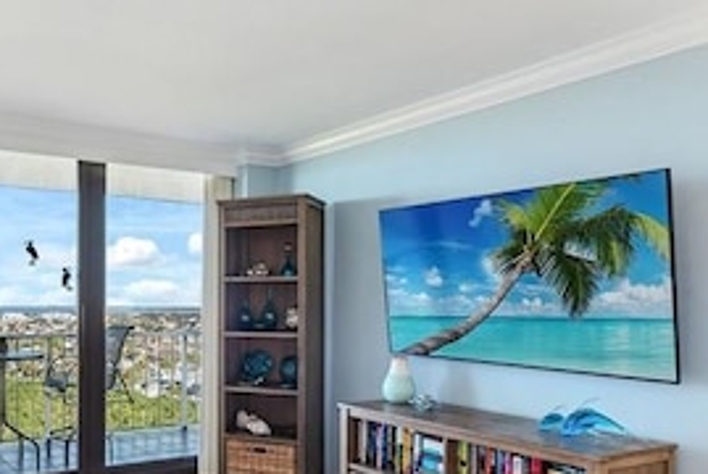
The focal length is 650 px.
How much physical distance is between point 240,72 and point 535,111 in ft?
4.63

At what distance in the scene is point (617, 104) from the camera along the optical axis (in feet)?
10.8

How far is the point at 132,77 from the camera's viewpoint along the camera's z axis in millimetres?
3152

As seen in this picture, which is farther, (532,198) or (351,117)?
(351,117)

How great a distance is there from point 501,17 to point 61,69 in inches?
74.5

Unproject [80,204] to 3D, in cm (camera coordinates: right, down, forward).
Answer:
(-183, -23, 408)

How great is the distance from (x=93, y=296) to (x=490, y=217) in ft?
8.02

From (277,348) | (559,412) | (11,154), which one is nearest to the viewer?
(559,412)

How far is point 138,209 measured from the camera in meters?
4.45

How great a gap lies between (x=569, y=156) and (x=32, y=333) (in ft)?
11.1

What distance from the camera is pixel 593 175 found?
11.0 feet

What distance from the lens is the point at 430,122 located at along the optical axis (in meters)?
3.98

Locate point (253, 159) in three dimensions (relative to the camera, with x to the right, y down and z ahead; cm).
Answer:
(-77, -55, 478)

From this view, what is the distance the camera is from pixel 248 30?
2.75m

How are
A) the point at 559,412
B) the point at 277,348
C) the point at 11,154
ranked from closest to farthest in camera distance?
the point at 559,412, the point at 11,154, the point at 277,348

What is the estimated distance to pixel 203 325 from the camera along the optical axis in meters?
4.62

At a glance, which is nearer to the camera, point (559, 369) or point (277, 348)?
point (559, 369)

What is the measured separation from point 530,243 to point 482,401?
2.82 feet

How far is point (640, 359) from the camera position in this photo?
120 inches

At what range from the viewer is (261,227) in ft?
14.9

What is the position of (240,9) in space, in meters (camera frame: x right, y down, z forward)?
(-0.46, -0.85, 2.55)

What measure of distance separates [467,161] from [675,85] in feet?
3.12
